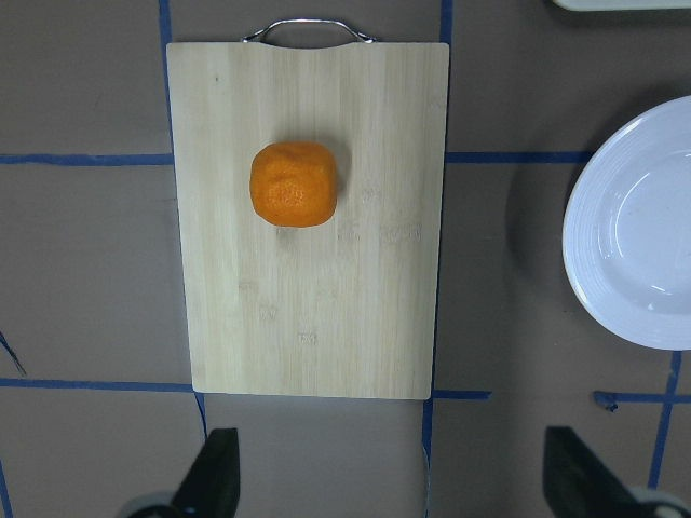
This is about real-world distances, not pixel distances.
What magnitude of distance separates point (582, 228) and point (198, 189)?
344mm

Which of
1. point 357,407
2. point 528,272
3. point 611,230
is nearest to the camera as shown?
point 611,230

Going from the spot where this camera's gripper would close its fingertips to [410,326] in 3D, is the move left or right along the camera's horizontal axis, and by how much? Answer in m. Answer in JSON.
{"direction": "right", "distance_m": 0.047}

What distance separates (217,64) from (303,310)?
23.6 cm

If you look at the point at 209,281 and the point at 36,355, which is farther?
the point at 36,355

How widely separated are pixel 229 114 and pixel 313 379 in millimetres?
266

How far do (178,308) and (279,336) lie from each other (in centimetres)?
10.5

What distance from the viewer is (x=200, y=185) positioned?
0.460 metres

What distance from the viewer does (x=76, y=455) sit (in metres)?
0.555

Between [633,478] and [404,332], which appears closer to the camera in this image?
[404,332]

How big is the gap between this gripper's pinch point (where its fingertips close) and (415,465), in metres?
0.412

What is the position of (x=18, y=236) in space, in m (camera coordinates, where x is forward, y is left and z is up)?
(0.490, 0.326, 0.021)

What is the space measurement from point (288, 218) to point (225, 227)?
0.310ft

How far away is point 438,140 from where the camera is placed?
1.440 ft

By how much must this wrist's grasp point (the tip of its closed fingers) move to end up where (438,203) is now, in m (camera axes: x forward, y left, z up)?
(0.293, -0.069, 0.108)

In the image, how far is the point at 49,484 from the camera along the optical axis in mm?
567

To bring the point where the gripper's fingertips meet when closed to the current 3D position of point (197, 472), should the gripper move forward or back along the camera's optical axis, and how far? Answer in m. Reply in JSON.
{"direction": "back", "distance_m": 0.039}

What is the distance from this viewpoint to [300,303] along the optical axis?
19.03 inches

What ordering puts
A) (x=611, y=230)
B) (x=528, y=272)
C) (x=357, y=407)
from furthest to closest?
1. (x=357, y=407)
2. (x=528, y=272)
3. (x=611, y=230)

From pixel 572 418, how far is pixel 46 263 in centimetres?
55.2

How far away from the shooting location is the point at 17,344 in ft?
1.712

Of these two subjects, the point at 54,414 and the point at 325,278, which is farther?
the point at 54,414

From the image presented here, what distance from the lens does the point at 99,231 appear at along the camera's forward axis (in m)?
0.484

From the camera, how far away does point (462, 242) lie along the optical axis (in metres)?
0.468

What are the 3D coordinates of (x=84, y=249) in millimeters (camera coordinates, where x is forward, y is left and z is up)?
(490, 261, 8)

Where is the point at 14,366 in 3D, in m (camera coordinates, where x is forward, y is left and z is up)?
(0.529, 0.357, -0.115)

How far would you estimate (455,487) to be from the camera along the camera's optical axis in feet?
1.766
